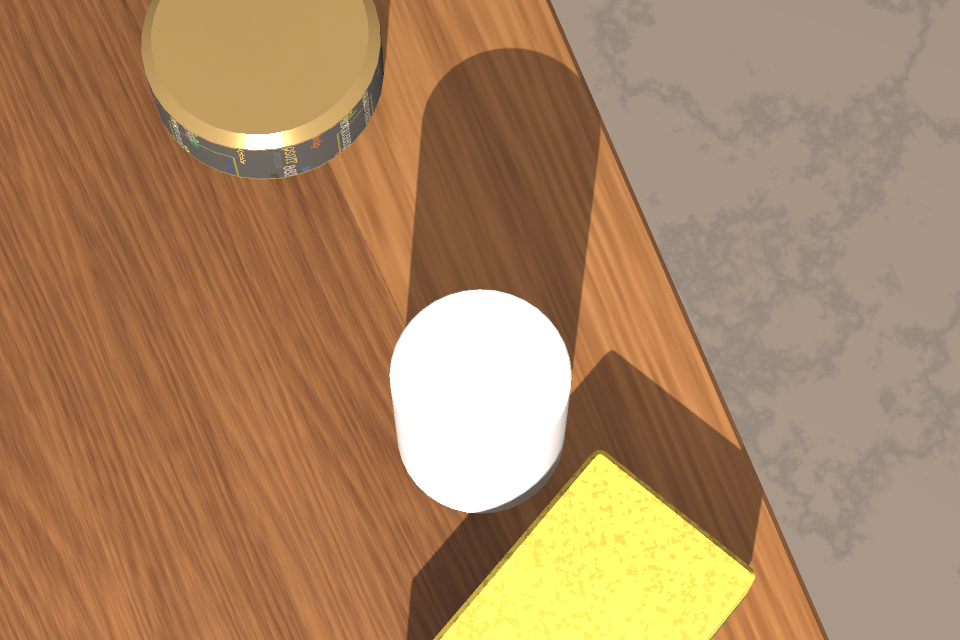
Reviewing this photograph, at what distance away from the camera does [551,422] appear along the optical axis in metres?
0.714

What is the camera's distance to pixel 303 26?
2.610 ft

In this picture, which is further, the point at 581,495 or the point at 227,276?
the point at 227,276

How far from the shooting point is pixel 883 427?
63.07 inches

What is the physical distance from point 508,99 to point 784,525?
31.99 inches

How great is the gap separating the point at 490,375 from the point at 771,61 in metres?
1.022

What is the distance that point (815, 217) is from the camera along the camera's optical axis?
1654mm

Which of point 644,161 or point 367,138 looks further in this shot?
point 644,161

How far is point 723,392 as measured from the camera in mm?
1611

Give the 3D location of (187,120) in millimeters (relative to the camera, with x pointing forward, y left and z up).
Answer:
(786, 102, 70)

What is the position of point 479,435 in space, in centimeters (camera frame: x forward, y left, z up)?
(71.3, 0.0, -3.7)

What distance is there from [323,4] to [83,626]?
0.763 ft

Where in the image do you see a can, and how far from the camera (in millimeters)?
(264,79), 789 millimeters

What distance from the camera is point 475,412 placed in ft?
2.348

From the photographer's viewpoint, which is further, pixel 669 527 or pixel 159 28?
pixel 159 28

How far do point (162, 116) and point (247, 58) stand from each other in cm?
4.0

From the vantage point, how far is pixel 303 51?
79.2 cm

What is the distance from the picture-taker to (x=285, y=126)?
2.569 ft
